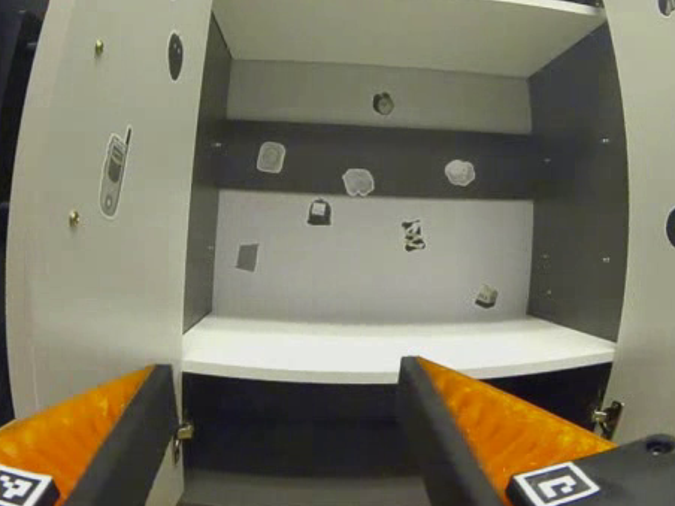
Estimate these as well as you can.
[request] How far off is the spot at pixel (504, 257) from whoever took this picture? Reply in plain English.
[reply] 72.8 cm or so.
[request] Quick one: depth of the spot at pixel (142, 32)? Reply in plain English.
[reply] Close to 25.2 cm.
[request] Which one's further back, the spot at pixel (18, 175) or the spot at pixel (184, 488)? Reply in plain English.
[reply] I think the spot at pixel (184, 488).
